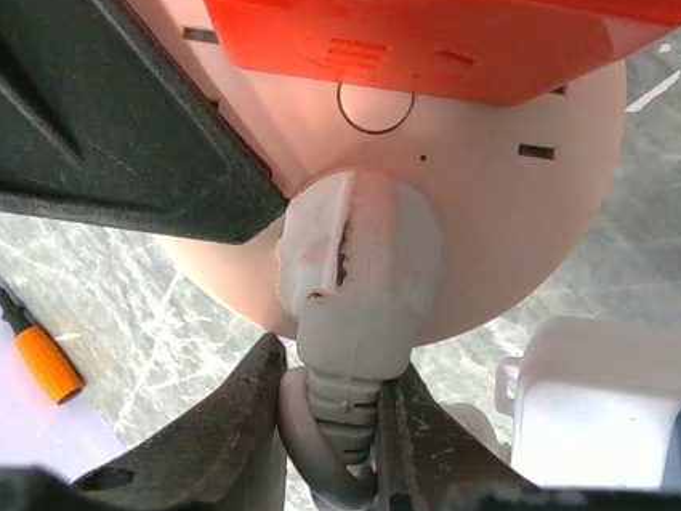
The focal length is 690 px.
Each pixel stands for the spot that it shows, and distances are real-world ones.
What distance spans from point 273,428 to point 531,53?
70 millimetres

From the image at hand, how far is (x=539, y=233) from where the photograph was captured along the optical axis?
0.13m

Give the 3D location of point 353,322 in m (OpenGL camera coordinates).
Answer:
(0.002, -0.011, -0.112)

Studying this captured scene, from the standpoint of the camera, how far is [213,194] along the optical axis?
0.413 ft

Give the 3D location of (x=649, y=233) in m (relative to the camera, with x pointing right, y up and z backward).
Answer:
(0.101, 0.007, -0.222)

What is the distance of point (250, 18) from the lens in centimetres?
9.3

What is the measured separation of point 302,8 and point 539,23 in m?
0.03

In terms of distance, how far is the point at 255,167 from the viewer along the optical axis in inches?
4.96

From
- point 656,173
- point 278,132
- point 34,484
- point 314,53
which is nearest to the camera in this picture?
point 34,484

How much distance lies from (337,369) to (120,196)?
0.05 metres

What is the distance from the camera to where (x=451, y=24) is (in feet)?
0.27

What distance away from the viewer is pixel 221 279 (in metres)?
0.14

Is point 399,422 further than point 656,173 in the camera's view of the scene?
No

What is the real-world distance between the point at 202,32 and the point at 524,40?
0.07 m

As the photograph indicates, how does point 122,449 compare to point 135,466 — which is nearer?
point 135,466

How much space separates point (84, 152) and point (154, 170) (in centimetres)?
1.2

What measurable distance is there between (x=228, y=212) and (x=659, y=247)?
0.515ft

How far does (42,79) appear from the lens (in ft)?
0.39

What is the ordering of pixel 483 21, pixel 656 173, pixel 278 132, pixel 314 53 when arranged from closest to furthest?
pixel 483 21
pixel 314 53
pixel 278 132
pixel 656 173

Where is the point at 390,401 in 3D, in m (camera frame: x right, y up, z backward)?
(0.008, -0.023, -0.109)

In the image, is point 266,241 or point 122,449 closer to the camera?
point 266,241

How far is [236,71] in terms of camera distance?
129 millimetres

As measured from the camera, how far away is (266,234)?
13.3 centimetres
